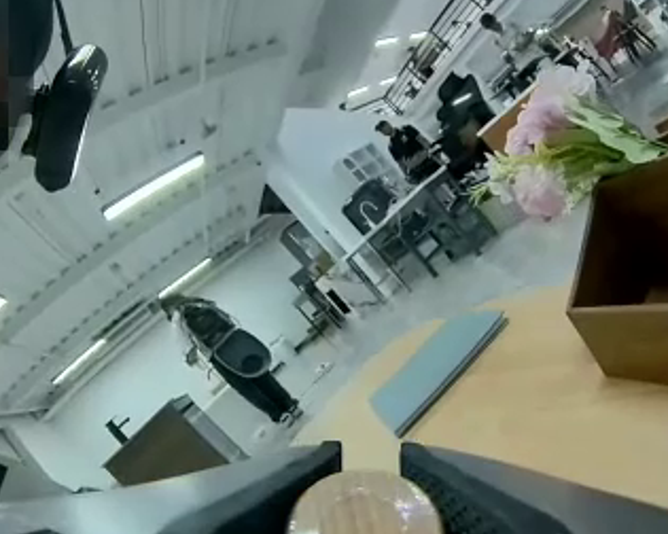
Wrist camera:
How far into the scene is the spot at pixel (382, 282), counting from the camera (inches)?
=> Around 163.0 inches
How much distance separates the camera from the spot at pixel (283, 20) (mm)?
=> Around 2684 millimeters
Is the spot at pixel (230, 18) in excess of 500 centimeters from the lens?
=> No
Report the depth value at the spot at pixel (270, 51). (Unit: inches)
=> Around 112.0 inches
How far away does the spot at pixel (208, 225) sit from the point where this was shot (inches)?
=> Around 200.1 inches
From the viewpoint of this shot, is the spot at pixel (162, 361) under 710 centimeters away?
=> Yes
